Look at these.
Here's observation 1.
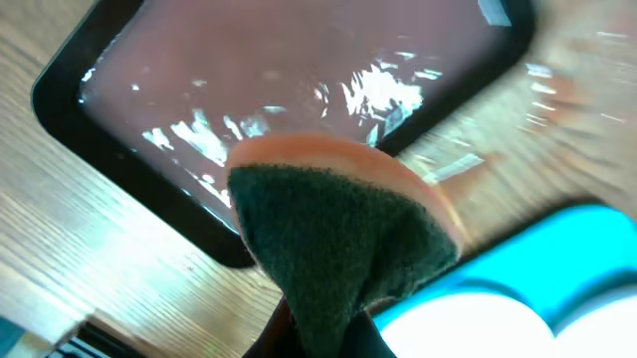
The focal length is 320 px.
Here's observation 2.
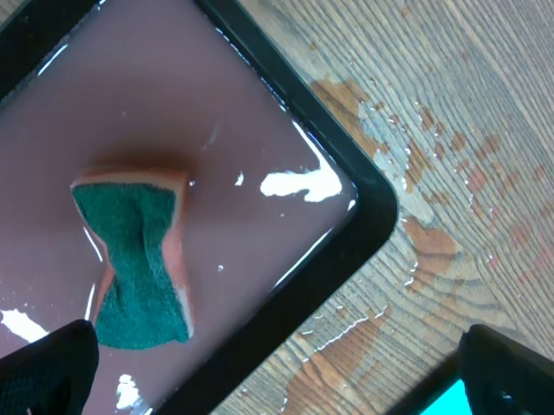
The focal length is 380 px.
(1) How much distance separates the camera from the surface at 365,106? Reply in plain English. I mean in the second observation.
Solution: Depth: 22.3 cm.
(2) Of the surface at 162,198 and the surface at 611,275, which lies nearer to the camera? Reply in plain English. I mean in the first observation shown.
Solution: I'd say the surface at 162,198.
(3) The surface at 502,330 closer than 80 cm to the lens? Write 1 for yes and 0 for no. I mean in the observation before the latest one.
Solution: 1
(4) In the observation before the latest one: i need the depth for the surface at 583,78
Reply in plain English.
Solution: Close to 23.2 cm.
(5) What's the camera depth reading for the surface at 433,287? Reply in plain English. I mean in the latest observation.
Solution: The surface at 433,287 sits about 26.6 cm away.
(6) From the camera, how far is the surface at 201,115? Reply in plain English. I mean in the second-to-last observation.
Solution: About 23.5 cm from the camera.
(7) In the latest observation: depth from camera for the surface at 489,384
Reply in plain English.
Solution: Depth: 8.2 cm.
